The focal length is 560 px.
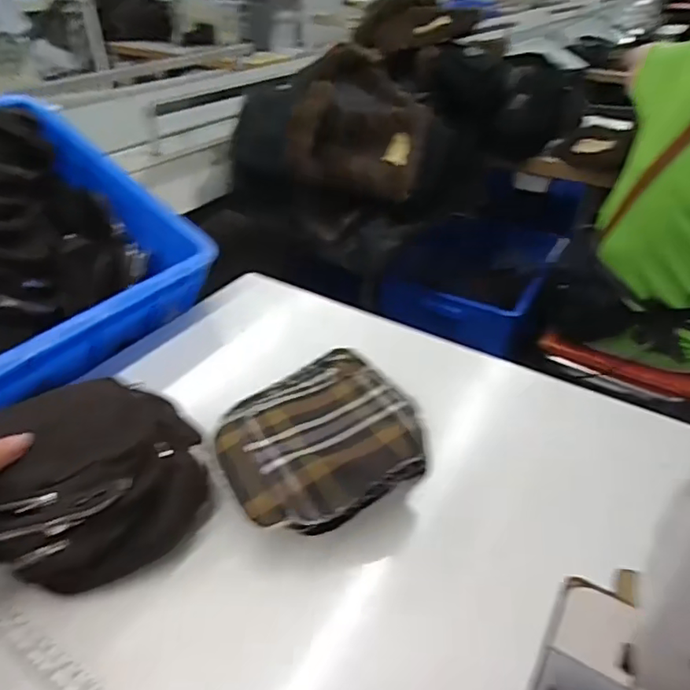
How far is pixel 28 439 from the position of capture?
1.448 ft

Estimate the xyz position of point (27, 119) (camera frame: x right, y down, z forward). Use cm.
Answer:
(-39.8, -28.3, 69.4)

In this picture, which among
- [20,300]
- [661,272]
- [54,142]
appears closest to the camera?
[20,300]

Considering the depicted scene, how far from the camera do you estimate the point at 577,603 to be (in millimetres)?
417

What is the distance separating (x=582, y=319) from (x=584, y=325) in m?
0.011

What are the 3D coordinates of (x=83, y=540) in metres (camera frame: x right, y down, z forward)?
(-0.192, 0.143, 0.408)

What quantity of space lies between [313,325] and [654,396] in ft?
2.390

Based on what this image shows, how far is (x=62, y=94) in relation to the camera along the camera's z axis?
5.334 ft

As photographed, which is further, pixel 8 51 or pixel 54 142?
pixel 8 51

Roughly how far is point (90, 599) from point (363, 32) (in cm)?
136.4

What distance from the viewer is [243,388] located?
60.9cm

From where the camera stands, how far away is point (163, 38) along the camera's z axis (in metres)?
2.509

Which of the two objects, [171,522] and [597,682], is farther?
[171,522]

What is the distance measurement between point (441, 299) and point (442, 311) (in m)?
0.035

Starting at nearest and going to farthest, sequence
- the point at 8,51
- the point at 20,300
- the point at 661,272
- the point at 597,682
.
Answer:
the point at 597,682, the point at 20,300, the point at 661,272, the point at 8,51

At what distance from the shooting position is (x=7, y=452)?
16.77 inches

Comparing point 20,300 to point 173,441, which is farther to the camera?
point 20,300

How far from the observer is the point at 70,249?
0.686 m

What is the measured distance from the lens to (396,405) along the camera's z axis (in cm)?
50.0

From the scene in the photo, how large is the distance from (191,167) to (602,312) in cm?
85.3

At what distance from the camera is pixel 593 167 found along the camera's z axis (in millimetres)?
1170

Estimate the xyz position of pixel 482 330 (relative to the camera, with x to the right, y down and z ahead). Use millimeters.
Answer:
(304, -33, 1242)

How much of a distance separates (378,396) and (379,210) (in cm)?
74.9
